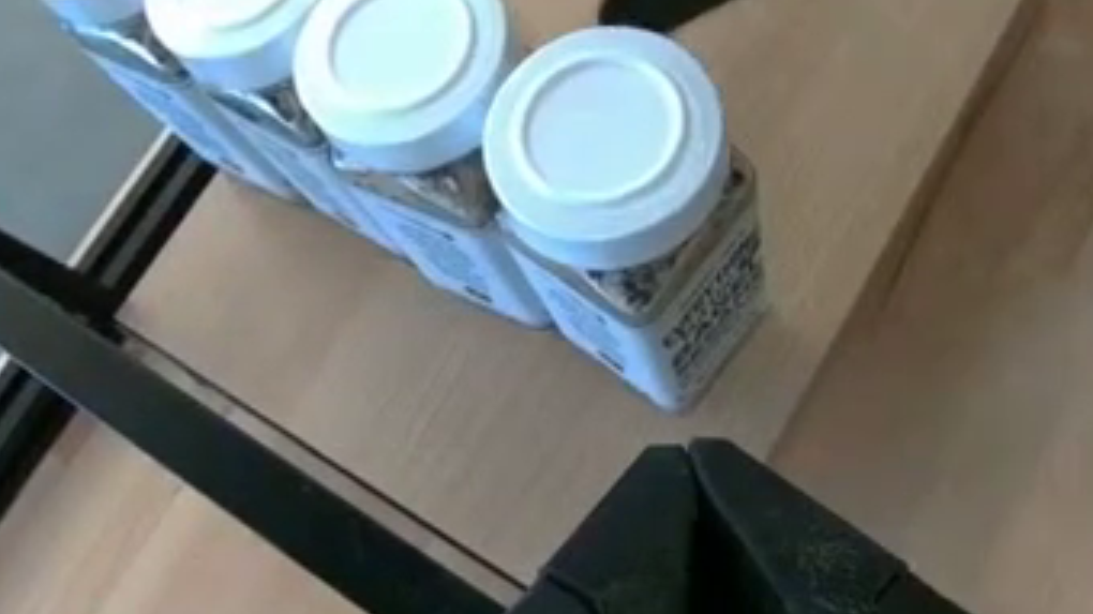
gripper aperture needed for the white round lid at (605, 123)? Round it. Don't use digits. four centimetres
The white-lidded jar at (403, 49) and the white round lid at (605, 123): distance? Round it. Don't use digits. four centimetres
